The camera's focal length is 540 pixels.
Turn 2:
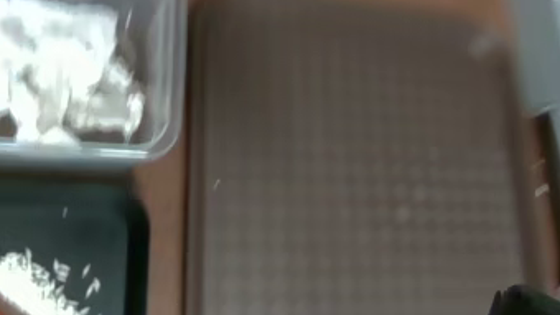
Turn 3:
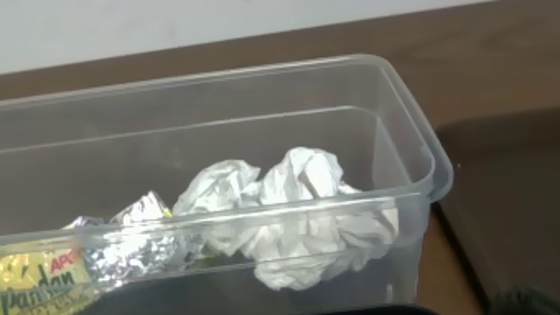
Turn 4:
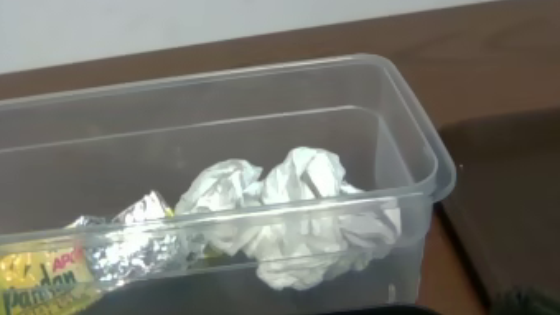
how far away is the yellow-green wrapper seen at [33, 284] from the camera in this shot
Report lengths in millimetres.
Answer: 233 millimeters
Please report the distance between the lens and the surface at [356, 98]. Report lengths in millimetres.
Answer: 329 millimeters
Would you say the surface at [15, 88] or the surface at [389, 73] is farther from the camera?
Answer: The surface at [15, 88]
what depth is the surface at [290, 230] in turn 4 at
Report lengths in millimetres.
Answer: 232 millimeters
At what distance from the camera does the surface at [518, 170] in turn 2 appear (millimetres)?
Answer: 493 millimeters
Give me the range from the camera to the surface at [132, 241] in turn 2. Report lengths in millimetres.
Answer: 359 millimeters
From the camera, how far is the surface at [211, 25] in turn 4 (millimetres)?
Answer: 594 millimeters
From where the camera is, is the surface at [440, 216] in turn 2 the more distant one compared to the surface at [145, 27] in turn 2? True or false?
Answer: True
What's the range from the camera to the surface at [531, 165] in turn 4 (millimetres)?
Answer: 377 millimeters
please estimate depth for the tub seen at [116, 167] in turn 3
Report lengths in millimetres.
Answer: 345 millimeters
